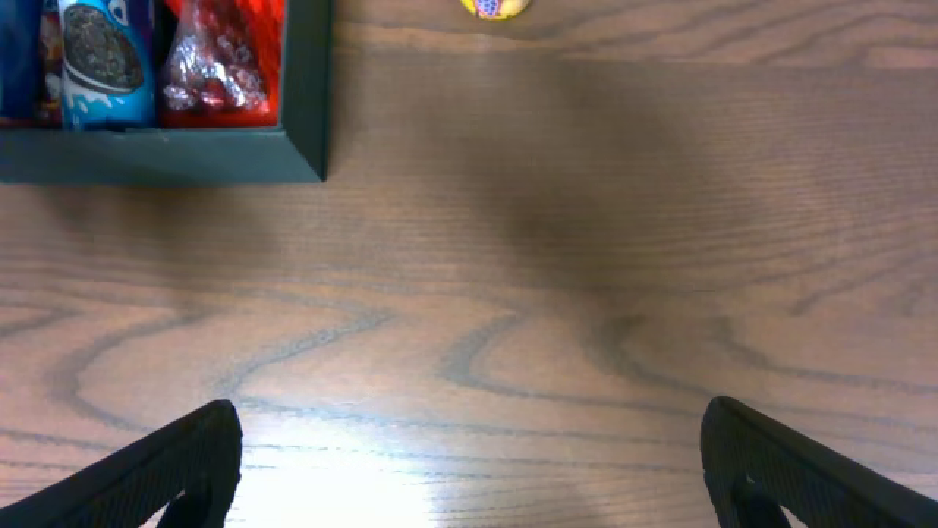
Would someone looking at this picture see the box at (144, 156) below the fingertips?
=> no
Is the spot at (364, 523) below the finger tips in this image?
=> yes
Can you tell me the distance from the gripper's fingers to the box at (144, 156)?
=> ~0.255 metres
